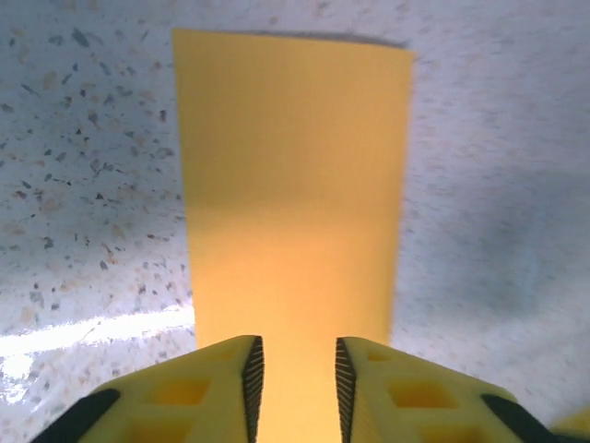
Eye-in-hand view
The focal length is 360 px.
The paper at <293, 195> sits 6.8 centimeters from the gripper's fingertips.
